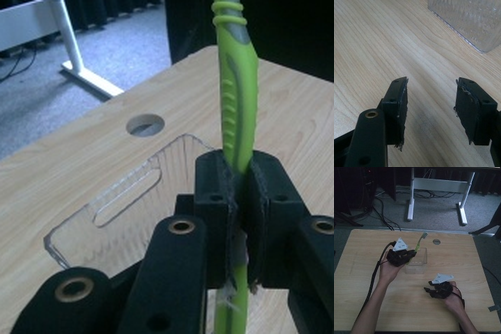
What's the depth of the surface at column 310, row 96 in this frame? A rough figure will do. Write numbers in words.
seventeen inches

What depth would a depth sensor at the camera report for the surface at column 302, row 192? A rough figure will do. Write numbers in words.
twelve inches

What is the distance between the camera and the surface at column 236, row 167? A rough figure will do. Write numbers in words.
four inches

Please report the distance between the lens and the surface at column 151, row 216. A rough figure will do. Write numbers in words.
nine inches

From where this photo was taken, how far away is the surface at column 20, row 48? A rough figure will do. Write numbers in words.
eighty inches

What's the camera depth reading for the surface at column 139, row 67? A rough figure will do. Write numbers in words.
seventy inches

